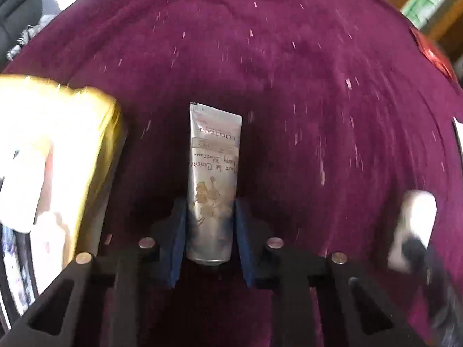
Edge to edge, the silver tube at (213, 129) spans 2.6 cm.
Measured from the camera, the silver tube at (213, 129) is 12.4 cm away.
